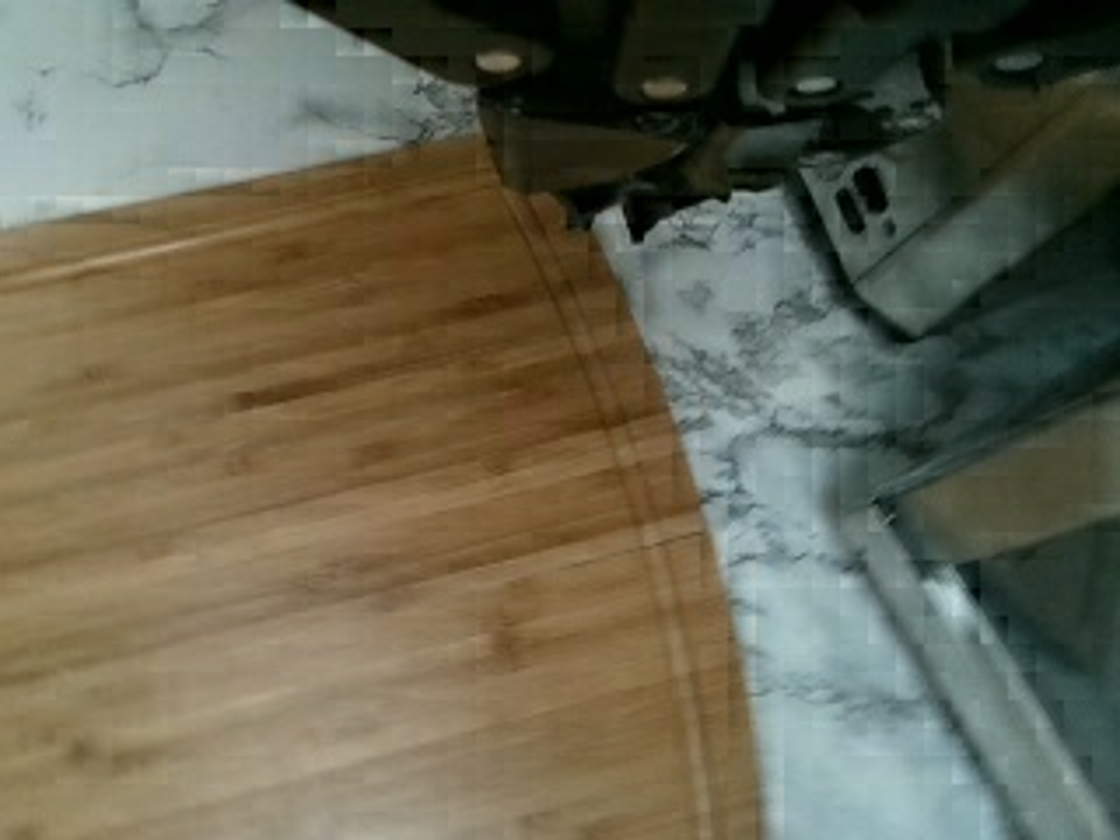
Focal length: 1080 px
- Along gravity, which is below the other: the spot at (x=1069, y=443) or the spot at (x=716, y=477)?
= spot at (x=716, y=477)
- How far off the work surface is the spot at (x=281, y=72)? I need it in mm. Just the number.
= 0
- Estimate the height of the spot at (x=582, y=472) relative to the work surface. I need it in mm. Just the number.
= 18
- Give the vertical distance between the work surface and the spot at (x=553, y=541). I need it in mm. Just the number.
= 18
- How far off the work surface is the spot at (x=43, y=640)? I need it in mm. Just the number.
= 18
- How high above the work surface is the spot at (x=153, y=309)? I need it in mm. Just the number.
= 19
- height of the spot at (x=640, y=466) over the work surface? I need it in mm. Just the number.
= 17
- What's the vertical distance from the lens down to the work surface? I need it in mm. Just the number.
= 387
